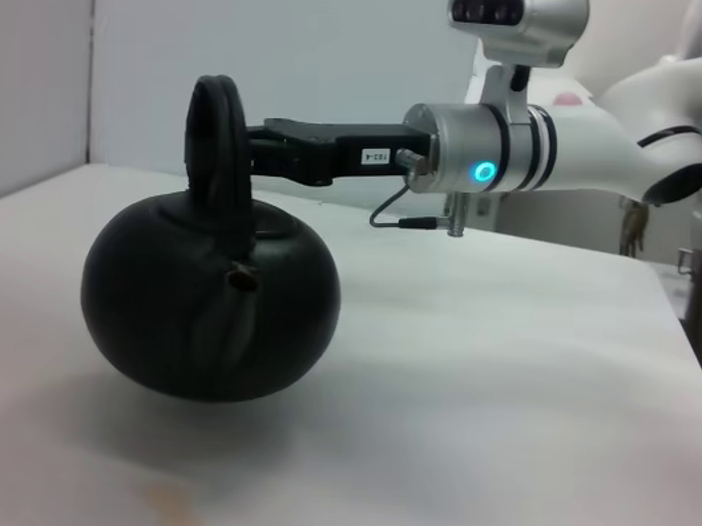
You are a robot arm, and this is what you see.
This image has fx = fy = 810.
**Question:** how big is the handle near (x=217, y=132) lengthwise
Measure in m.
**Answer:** 0.073 metres

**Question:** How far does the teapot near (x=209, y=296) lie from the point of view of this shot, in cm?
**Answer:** 35.1 centimetres

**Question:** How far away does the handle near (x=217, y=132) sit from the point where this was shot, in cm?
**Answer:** 36.1 centimetres

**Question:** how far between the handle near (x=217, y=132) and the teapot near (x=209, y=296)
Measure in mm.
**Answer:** 74 millimetres

